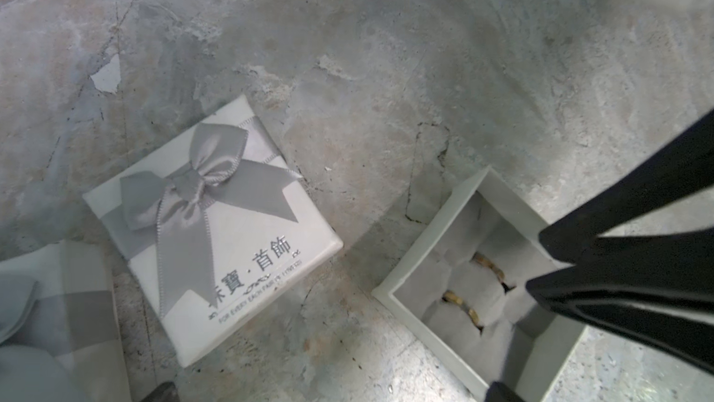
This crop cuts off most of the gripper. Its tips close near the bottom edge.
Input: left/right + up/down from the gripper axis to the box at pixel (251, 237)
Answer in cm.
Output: left by 3.1 cm; up by 2.6 cm
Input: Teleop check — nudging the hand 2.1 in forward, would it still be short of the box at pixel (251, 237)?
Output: no
